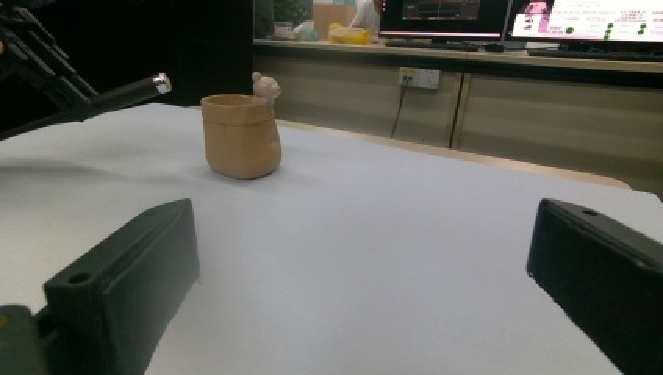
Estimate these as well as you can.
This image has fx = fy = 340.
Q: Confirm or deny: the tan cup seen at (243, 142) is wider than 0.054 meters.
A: yep
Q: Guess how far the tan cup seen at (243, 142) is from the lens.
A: 346 millimeters
